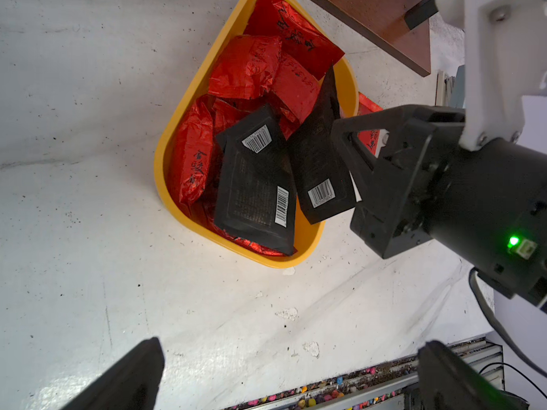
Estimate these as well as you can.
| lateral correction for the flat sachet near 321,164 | Right: 24 mm. |
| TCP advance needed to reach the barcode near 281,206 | 165 mm. |
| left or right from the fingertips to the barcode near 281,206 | Left. |
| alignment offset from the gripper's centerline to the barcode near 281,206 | Left: 11 mm / down: 29 mm. |
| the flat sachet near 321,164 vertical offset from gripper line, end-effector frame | Up: 12 mm. |
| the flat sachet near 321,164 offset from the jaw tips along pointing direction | 162 mm. |
